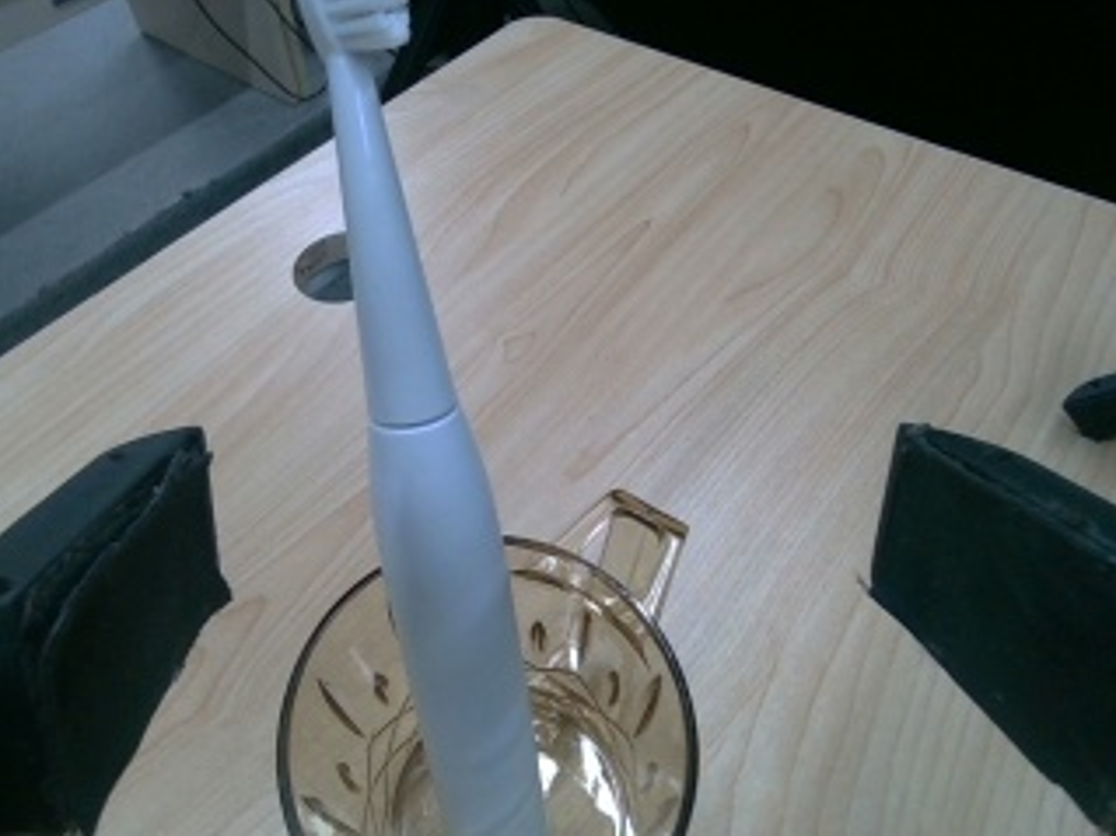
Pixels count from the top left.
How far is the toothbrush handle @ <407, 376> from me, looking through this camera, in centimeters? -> Estimated at 12.4 centimeters.
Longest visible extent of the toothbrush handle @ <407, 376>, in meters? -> Somewhere around 0.054 meters.
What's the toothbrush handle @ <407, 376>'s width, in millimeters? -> About 10 millimeters across.
